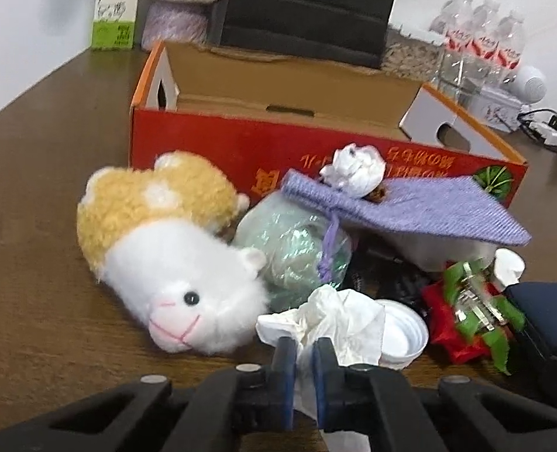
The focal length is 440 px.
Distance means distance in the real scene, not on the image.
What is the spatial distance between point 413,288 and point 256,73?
334 mm

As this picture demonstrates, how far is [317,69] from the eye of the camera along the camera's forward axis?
49.0cm

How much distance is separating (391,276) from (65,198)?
0.770ft

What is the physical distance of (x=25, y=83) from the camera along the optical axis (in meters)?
0.77

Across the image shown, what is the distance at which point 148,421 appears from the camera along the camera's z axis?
3.04 inches

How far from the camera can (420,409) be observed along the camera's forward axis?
77 millimetres

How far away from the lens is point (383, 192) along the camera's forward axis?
273mm

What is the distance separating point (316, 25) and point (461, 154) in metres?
0.42

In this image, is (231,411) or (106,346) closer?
(231,411)

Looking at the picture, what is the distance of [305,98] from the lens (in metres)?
0.51

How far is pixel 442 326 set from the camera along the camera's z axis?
0.734 feet

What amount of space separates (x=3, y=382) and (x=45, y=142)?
0.26 m

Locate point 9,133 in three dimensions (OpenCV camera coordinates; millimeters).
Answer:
(-263, -92, 361)

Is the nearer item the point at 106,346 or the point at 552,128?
the point at 106,346

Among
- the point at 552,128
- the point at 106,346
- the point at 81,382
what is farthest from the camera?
the point at 552,128

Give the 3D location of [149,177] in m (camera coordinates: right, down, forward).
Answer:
(-0.069, -0.026, 0.225)

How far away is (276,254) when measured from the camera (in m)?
0.21

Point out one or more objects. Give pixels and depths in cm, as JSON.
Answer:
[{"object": "red cardboard box", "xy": [216, 148], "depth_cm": 28.8}, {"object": "crumpled white tissue", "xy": [339, 317], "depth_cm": 16.2}, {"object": "purple knit bag", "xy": [426, 212], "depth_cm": 23.3}, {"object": "plush toy", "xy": [175, 259], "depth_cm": 19.2}]
